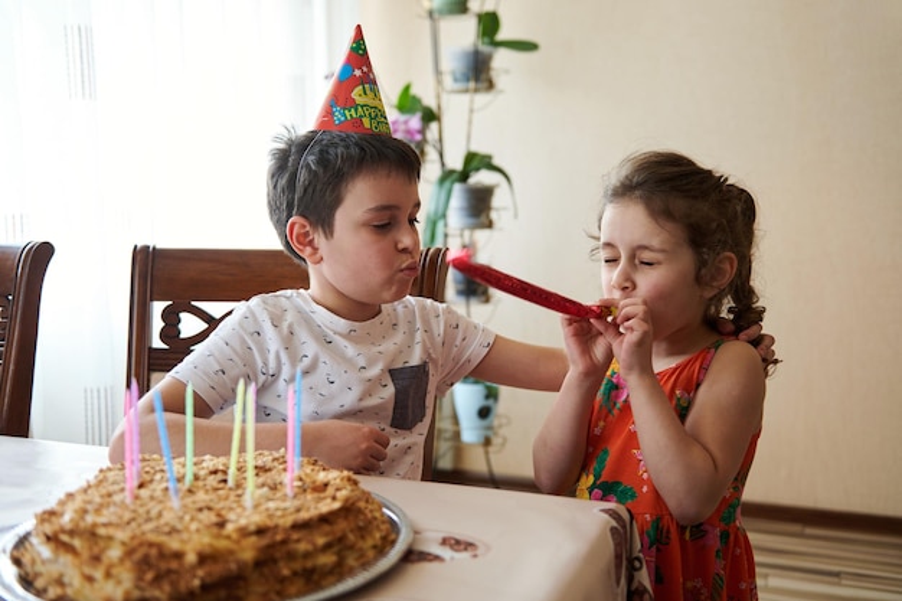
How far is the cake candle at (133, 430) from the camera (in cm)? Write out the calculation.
Edge pixels: (133, 378), (132, 494)
Actual size ≈ 8.9 cm
Apparent size = √((133 - 132)² + (494 - 378)²) = 116 px
Focal length ≈ 980 px
Distance = focal length · actual size / apparent size = 980 · 8.9 / 116 = 75.2 cm
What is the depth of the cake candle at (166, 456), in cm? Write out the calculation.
Edge pixels: (155, 391), (177, 508)
Actual size ≈ 8.8 cm
Apparent size = √((177 - 155)² + (508 - 391)²) = 119 px
Distance = focal length · actual size / apparent size = 980 · 8.8 / 119 = 72.5 cm
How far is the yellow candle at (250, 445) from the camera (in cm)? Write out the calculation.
Edge pixels: (250, 383), (249, 507)
Actual size ≈ 9.4 cm
Apparent size = √((250 - 249)² + (507 - 383)²) = 124 px
Distance = focal length · actual size / apparent size = 980 · 9.4 / 124 = 74.3 cm
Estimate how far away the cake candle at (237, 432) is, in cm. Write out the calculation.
Edge pixels: (241, 378), (231, 486)
Actual size ≈ 8.6 cm
Apparent size = √((241 - 231)² + (486 - 378)²) = 108 px
Distance = focal length · actual size / apparent size = 980 · 8.6 / 108 = 78.0 cm
